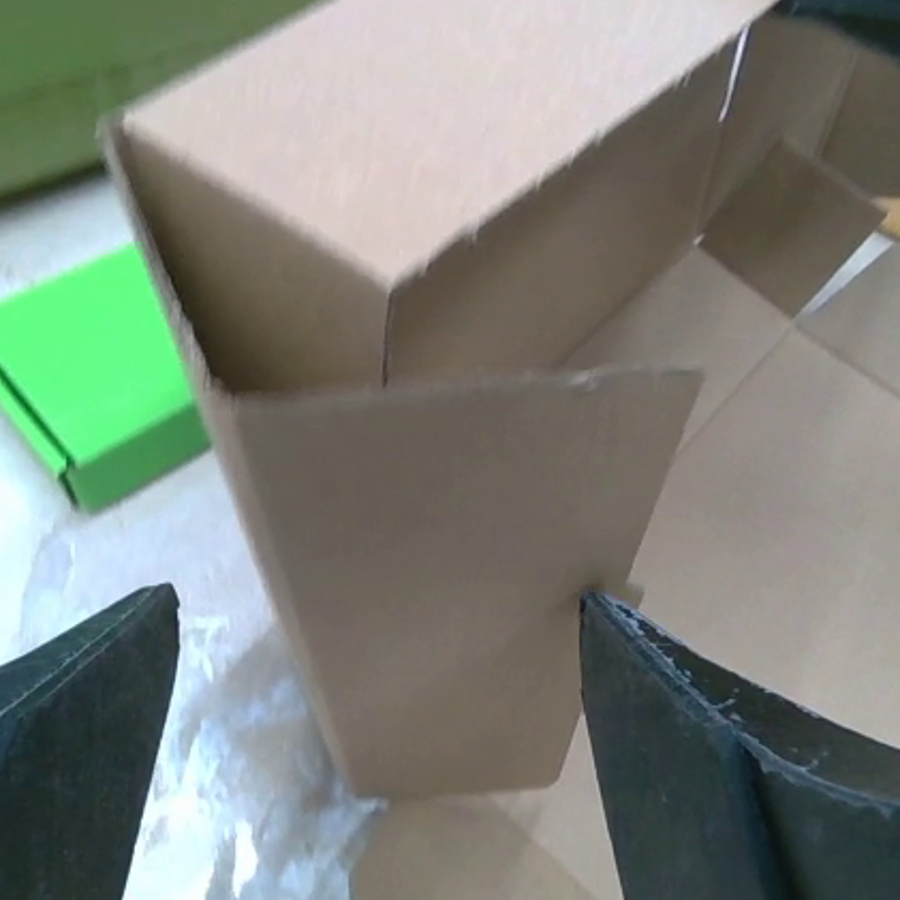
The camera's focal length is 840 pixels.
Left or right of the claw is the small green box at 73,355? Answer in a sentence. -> Compared with the jaws, the small green box at 73,355 is off to the left.
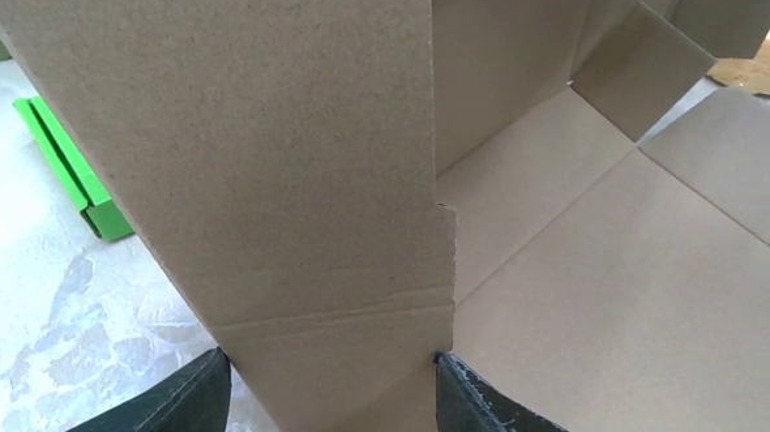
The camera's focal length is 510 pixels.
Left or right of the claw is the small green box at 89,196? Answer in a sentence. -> Compared with the jaws, the small green box at 89,196 is off to the left.
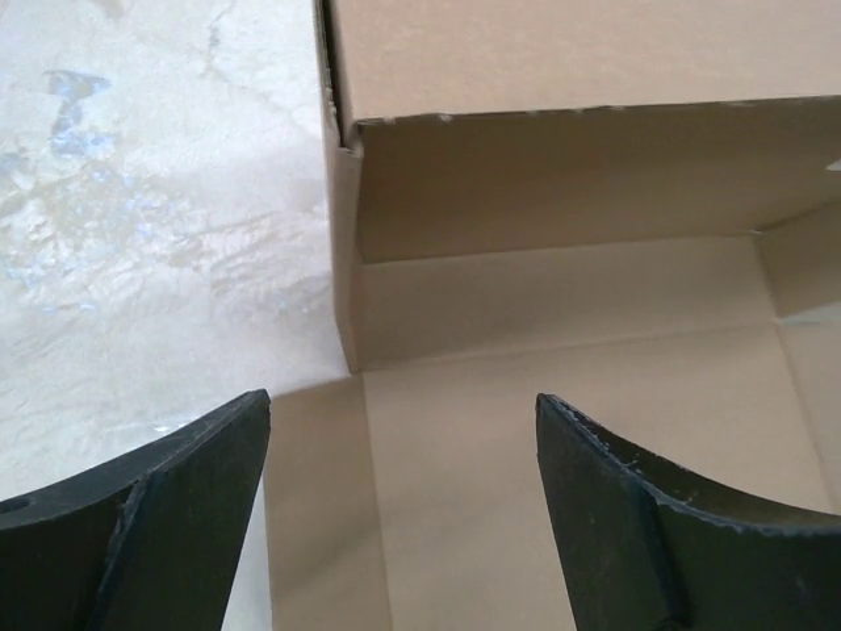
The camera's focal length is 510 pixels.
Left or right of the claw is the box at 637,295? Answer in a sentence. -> Compared with the jaws, the box at 637,295 is off to the right.
